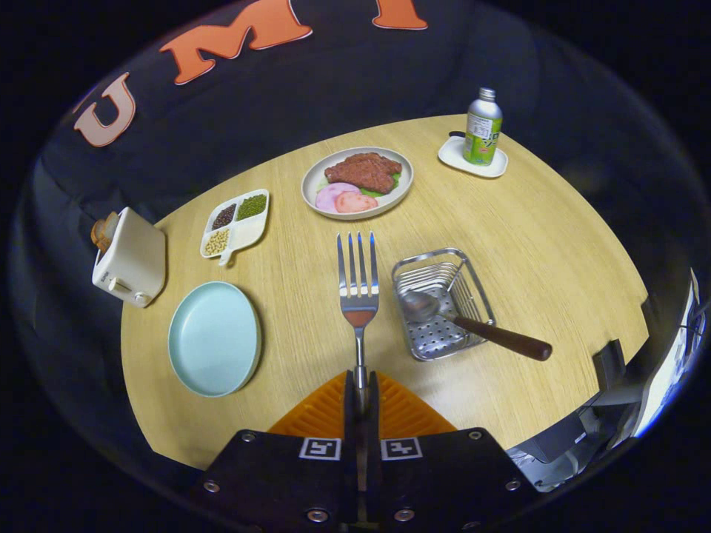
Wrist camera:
Q1. 10cm — is the fork at (358,309) closer than that to the camera?
A1. nope

Q2. Are the camera and the small white saucer at (492,170) separated by more than 30cm?
A2. yep

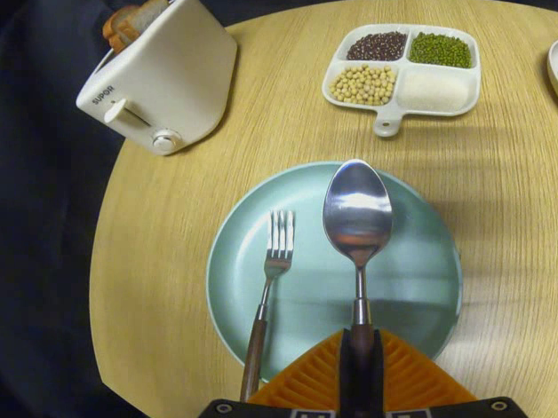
Q3. 30cm — is the spoon at (358,217) closer than that to the camera?
A3. yep

Q4. Are the camera and point (533,142) separated by more than 40cm?
A4. nope

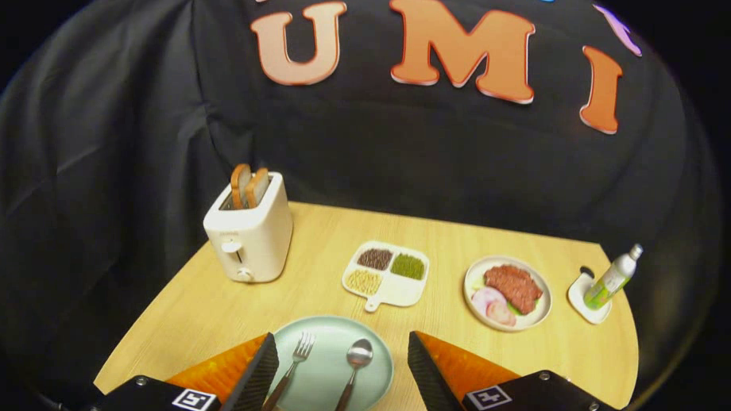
Q5. 20cm — is the spoon at (349,383) closer than that to the camera?
A5. nope

Q6. Are the camera and the fork at (288,376) separated by more than 46cm?
A6. nope

